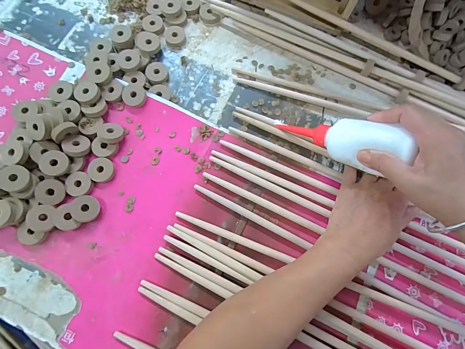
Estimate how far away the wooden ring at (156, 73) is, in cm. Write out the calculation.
Opposite edges: (145, 73), (168, 73)
Physical size ~ 3.8 cm
Size in the image = 168 - 145 = 23 px
Focal length ~ 260 px
Depth = focal length * physical size / size in the image = 260 * 3.8 / 23 = 43.0 cm
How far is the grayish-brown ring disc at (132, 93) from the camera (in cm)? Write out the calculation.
Opposite edges: (121, 95), (146, 95)
Physical size ~ 3.9 cm
Size in the image = 146 - 121 = 25 px
Depth = focal length * physical size / size in the image = 260 * 3.9 / 25 = 40.6 cm
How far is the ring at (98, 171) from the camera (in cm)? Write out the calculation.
Opposite edges: (87, 170), (114, 170)
Physical size ~ 3.9 cm
Size in the image = 114 - 87 = 27 px
Depth = focal length * physical size / size in the image = 260 * 3.9 / 27 = 37.6 cm
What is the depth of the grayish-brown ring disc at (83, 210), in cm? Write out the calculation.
Opposite edges: (70, 209), (101, 209)
Physical size ~ 4.2 cm
Size in the image = 101 - 70 = 31 px
Depth = focal length * physical size / size in the image = 260 * 4.2 / 31 = 35.2 cm
